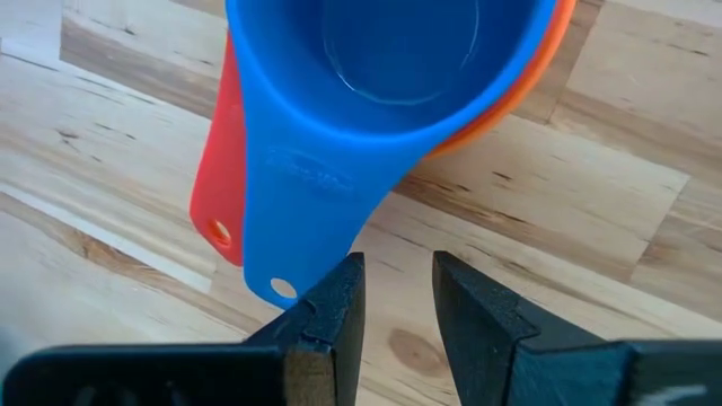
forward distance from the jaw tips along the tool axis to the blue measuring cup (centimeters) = 4.6
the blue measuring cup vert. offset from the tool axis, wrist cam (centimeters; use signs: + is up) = +5.4
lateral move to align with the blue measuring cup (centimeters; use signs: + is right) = -0.9
